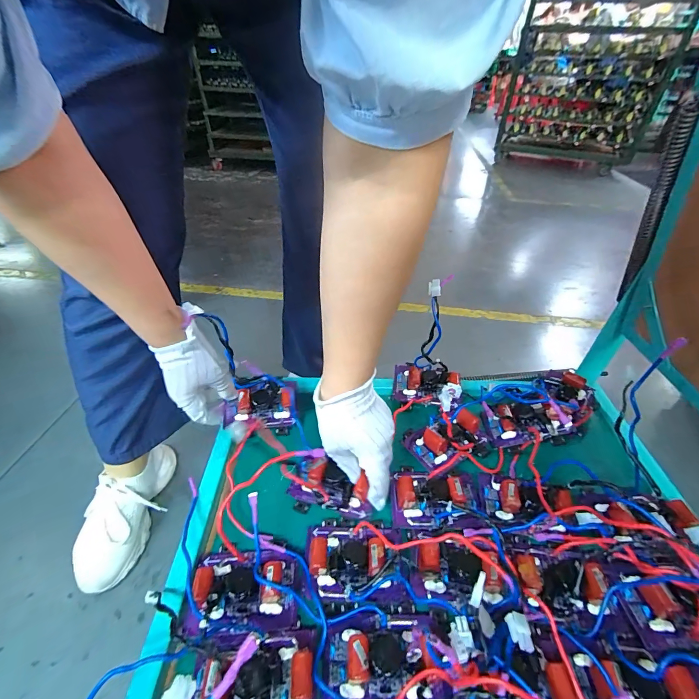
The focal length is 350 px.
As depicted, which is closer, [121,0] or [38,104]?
[38,104]

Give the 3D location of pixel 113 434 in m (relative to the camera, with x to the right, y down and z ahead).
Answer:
(-0.349, 0.125, 0.515)

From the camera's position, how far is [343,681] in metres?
0.275

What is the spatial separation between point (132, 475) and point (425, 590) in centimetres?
47.1

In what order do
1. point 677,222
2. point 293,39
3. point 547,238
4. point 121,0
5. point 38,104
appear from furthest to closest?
point 547,238 > point 293,39 > point 677,222 > point 121,0 > point 38,104

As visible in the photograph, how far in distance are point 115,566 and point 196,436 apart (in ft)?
0.820

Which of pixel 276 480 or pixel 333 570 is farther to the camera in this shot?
pixel 276 480

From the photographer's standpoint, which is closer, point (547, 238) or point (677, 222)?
point (677, 222)

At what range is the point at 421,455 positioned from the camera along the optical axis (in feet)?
1.419

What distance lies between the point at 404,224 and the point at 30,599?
72.7cm

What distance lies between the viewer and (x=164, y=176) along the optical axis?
0.437 m

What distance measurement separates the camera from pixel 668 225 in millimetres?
378

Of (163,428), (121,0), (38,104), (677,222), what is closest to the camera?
(38,104)

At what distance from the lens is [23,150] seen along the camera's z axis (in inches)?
9.35

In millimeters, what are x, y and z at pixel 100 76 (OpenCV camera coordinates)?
(-252, -276, 352)

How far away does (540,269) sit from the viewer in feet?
5.763

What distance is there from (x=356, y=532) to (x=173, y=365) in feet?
0.920

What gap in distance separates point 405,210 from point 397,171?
0.025 meters

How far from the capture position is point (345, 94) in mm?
194

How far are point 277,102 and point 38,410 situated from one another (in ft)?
4.453

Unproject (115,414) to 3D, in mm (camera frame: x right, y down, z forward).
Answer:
(-341, 95, 509)

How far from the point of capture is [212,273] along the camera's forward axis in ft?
4.397

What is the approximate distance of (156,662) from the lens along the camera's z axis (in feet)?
0.913
